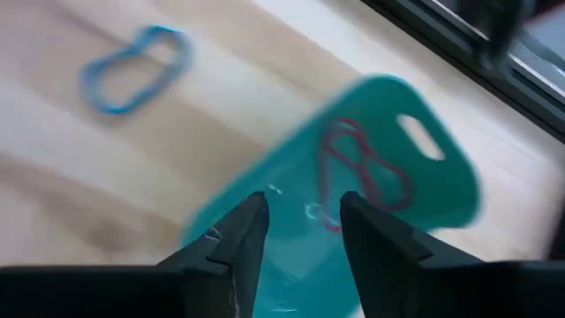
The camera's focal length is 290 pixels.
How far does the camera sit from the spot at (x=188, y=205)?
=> Close to 18.7 cm.
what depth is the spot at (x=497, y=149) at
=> Depth: 23.8 cm.
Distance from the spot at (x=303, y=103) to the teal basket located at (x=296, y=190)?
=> Looks like 6.3 cm.
